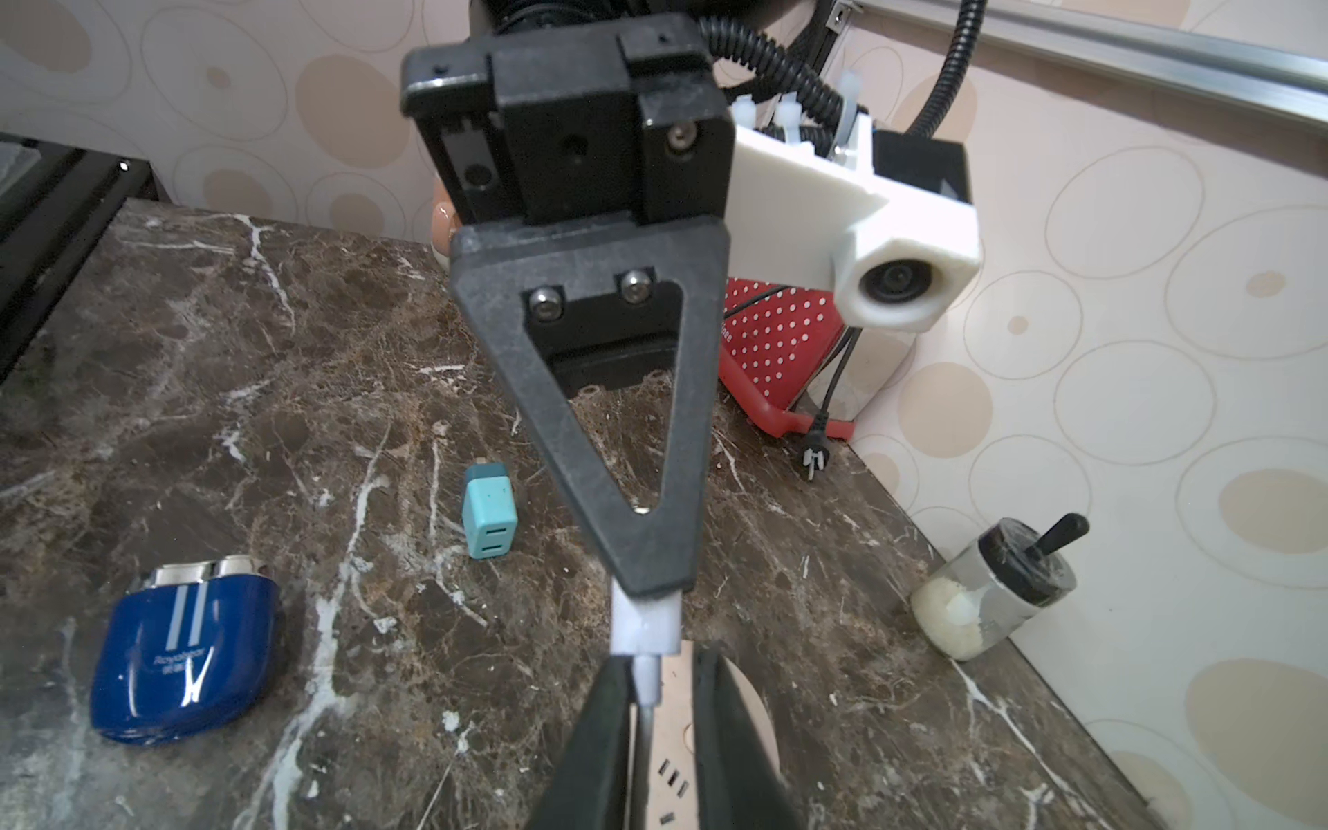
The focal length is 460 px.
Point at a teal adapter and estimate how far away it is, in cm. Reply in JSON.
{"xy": [486, 508], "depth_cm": 29.0}
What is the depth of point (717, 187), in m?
0.11
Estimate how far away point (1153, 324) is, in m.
0.40
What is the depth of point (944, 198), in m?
0.12
